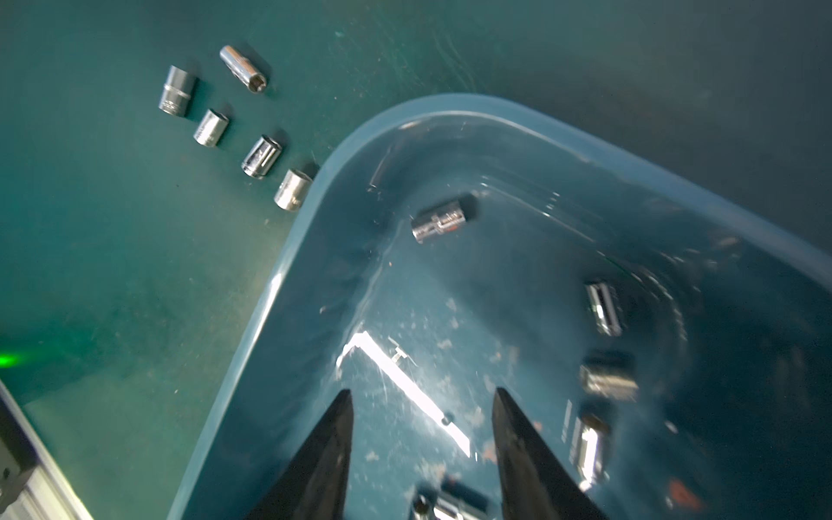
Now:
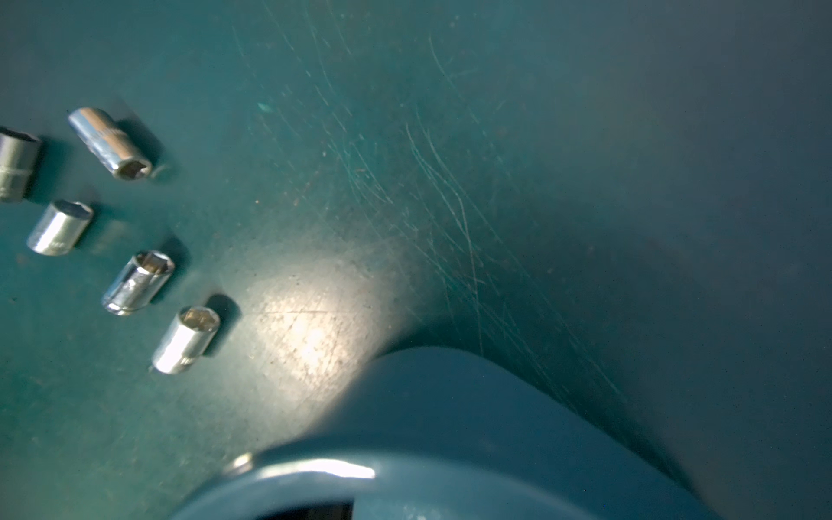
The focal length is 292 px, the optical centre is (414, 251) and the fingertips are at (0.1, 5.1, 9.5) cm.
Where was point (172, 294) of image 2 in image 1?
[280, 168]
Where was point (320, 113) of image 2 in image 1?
[376, 33]
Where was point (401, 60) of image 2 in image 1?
out of view
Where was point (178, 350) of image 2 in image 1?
[290, 191]
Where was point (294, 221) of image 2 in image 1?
[360, 107]
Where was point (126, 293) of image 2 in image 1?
[256, 159]
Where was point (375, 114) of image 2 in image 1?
[412, 28]
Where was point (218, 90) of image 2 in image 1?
[308, 27]
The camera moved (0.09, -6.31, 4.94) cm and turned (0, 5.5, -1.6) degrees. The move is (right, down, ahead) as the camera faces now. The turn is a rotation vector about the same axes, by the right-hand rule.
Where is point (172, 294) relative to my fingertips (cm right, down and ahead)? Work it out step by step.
Same point in image 1: (280, 168)
Lens distortion: small, but non-square pixels can throw off triangulation
Depth ~ 11.3 cm
Right of the camera = (x - centre x) * depth / focal length = (172 - 414) * 11.3 / 292 = -9.4 cm
Down from the camera = (y - centre y) * depth / focal length = (294 - 251) * 11.3 / 292 = 1.7 cm
Offset = (right, down, depth) - fingertips = (-9.4, 1.7, 11.3) - (0.1, 5.1, 9.5) = (-9.5, -3.4, 1.8) cm
If I closed now, would that point be between the fingertips? no
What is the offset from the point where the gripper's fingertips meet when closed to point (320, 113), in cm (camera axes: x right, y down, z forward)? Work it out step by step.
Same point in image 1: (376, 33)
Lens distortion: small, but non-square pixels can throw off triangulation
Depth ~ 10.2 cm
Right of the camera ~ -3.3 cm
Down from the camera ~ -4.5 cm
Offset = (right, down, depth) - fingertips = (-3.3, -4.5, 10.2) - (0.1, 5.1, 9.5) = (-3.4, -9.6, 0.7) cm
If I closed now, would that point be between the fingertips? no
